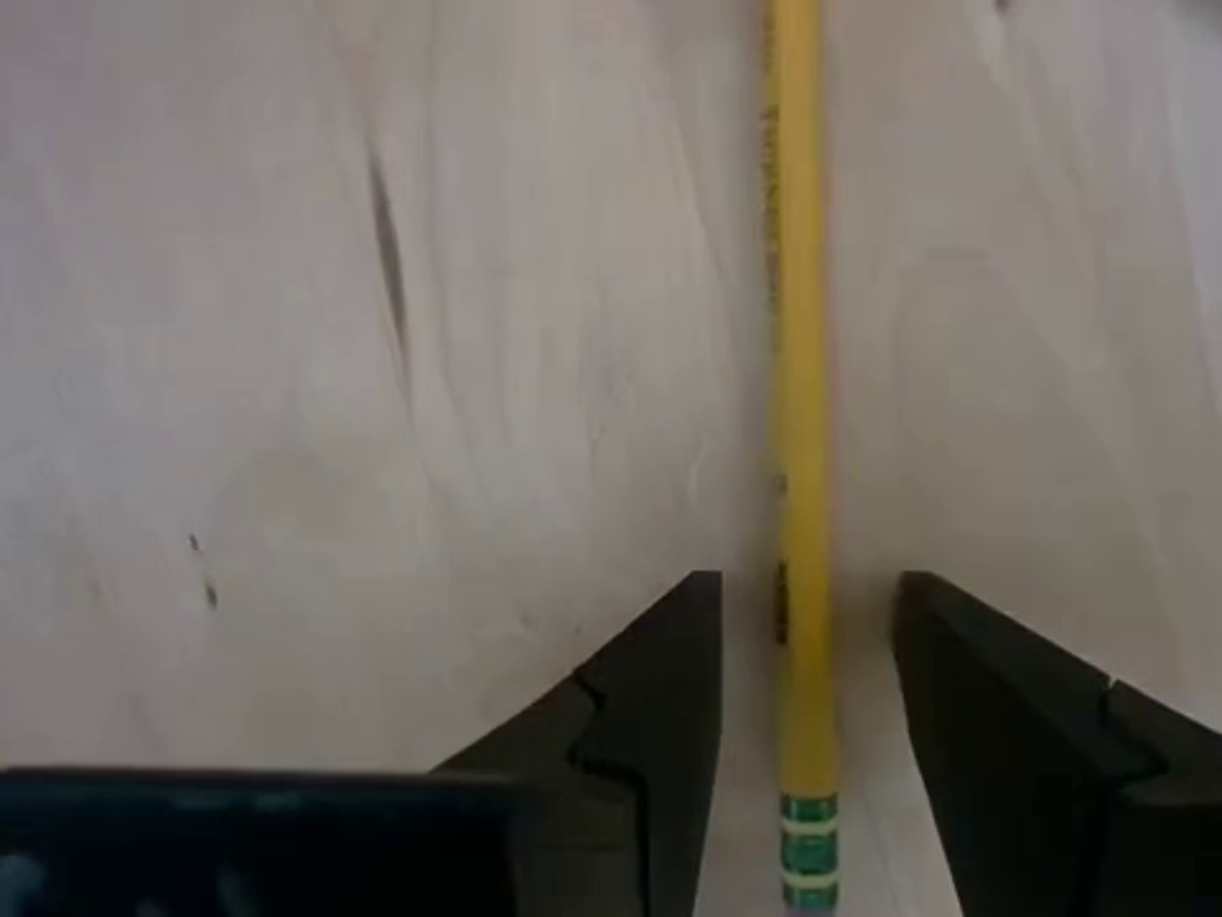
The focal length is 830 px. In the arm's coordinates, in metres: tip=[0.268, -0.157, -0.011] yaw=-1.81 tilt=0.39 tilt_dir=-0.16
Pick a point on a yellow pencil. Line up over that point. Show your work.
Yellow pencil: pixel (795, 383)
Spot straight below the gripper: (788, 610)
Offset right in the picture ≈ 0.000 m
Offset up in the picture ≈ 0.029 m
Picture right, in the arm's axes = (cos(yaw), sin(yaw)) = (cos(-1.81), sin(-1.81)) = (-0.237, -0.972)
Picture up, in the arm's axes = (-sin(yaw), cos(yaw)) = (0.972, -0.237)
Move = offset right · picture right + offset up · picture up = 0.000 · (-0.237, -0.972) + 0.029 · (0.972, -0.237) = (0.028, -0.007) m
Goal = tip + move = (0.268, -0.157) + (0.028, -0.007) = (0.296, -0.164) m
Length of the move = √(0.028² + (-0.007)²) = 0.029 m
Lined up to begin with (within 0.02 m)? 0.029 ≥ 0.02, so no
